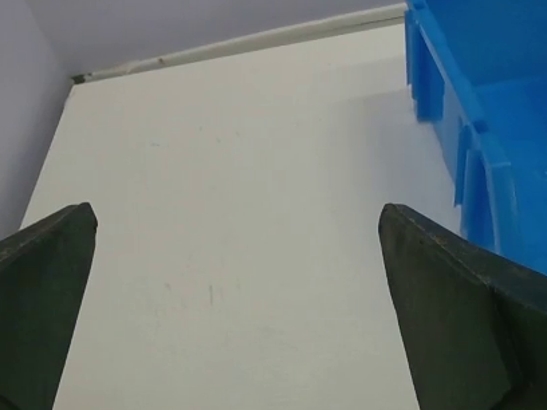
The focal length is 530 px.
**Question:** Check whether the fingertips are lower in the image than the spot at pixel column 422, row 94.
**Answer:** Yes.

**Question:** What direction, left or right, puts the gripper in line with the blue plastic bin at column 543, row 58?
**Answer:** Looks like right.

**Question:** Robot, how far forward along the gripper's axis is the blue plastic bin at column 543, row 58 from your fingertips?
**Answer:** It's 26.5 cm.

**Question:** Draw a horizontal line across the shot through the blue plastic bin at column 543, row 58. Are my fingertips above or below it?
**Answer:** The fingertips appear below the blue plastic bin at column 543, row 58 in the shot.

